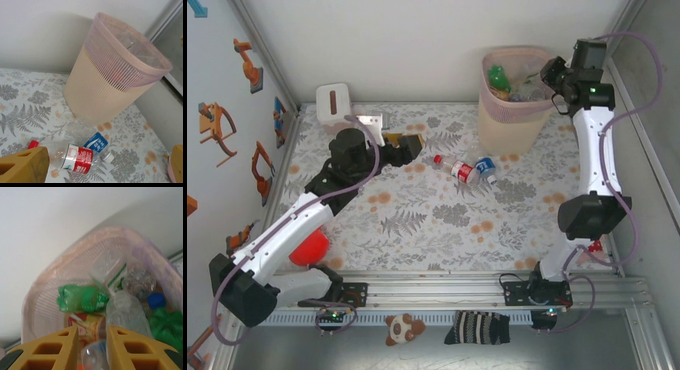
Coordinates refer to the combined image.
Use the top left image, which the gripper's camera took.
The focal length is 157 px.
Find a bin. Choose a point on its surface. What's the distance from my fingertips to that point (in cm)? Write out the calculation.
Where the fingertips would meet: pixel (109, 153), depth ≈ 9.3 cm
Bin: pixel (100, 87), depth ≈ 43.2 cm
Ahead = object depth - fingertip depth = 43.2 - 9.3 = 33.9 cm
Right of the fingertips ≈ -1.9 cm
Down from the fingertips ≈ -5.6 cm
Total distance = sqrt(ahead^2 + right^2 + down^2) = sqrt(33.9^2 + (-1.9)^2 + (-5.6)^2) = 34.4 cm
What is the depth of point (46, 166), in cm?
9.0
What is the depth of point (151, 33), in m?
0.801
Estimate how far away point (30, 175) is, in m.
0.073
